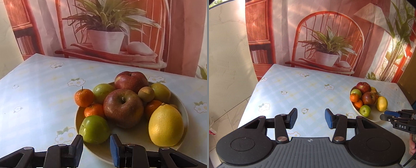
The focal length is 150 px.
The depth of the fruit plate at pixel x=184, y=111 is 251 mm.
Along the camera's viewing axis, pixel x=151, y=107 is 251 mm out.
The estimated depth of pixel x=107, y=128 from the camera is 230 mm.
From the lens, pixel x=168, y=99 is about 271 mm away.
Pixel x=114, y=63 sits 585 mm from the camera.
Comparing pixel x=28, y=44 with pixel x=37, y=141, the object at greater depth is pixel x=28, y=44.
In camera coordinates, pixel x=194, y=71 has a depth of 487 mm.
